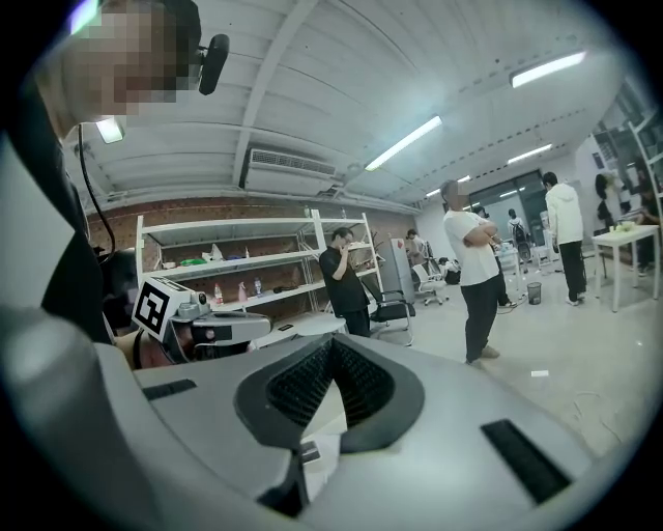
Question: Distance of the surface at (448, 356) from the lens? Measure in m. Round it. Just the number.
Answer: 1.3

Question: Measured from the camera, is the surface at (199, 333) farther than the surface at (433, 304)? Return a boolean.
Answer: false

Question: Can you measure the surface at (429, 186) to the surface at (235, 132)? Measure in m. Round it. Just the number.
Answer: 4.6

Question: Distance, the surface at (199, 333) to the surface at (433, 304)? Measure in m. Round it. Just the number.
Answer: 3.6

Question: What's the depth of the surface at (429, 186) in this frame? Measure in m. Round it. Just the number.
Answer: 3.9

Question: How far is the surface at (235, 132) from me, looking through this camera? Measure in m. Round it. Just the number.
Answer: 1.3

